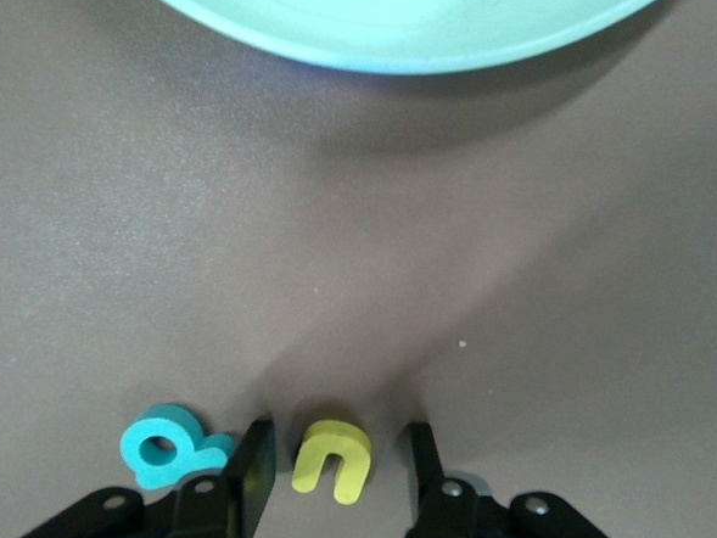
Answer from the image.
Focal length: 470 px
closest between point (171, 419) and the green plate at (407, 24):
The green plate at (407, 24).
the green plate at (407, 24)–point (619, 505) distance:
17 cm.
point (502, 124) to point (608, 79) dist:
3 cm.
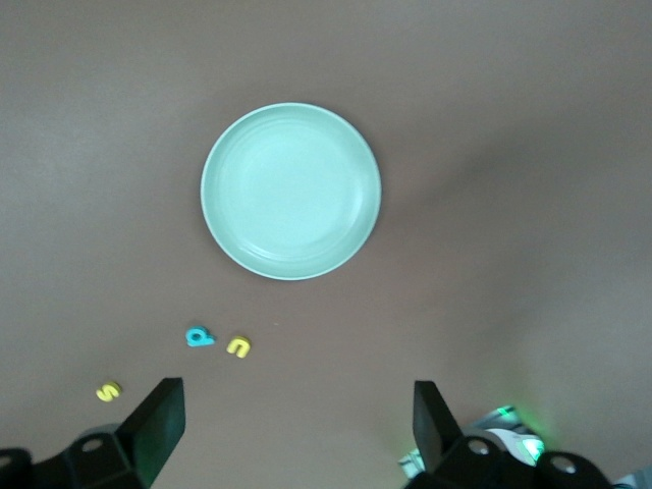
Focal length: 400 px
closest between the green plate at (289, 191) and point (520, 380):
The green plate at (289, 191).
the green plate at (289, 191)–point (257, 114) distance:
9 cm.
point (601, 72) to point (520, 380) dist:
43 cm.
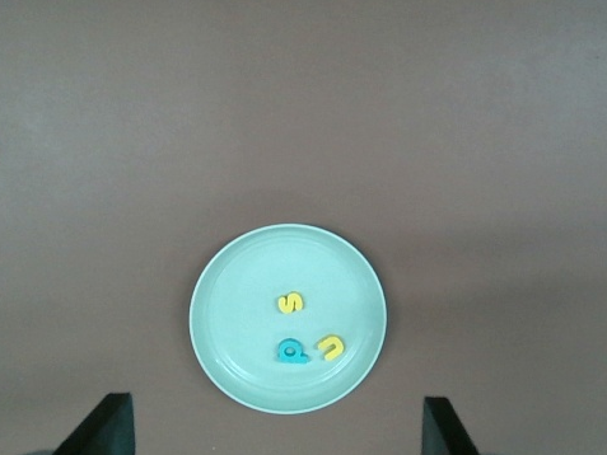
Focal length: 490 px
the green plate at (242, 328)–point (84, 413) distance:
20 cm.
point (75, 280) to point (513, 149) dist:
47 cm.
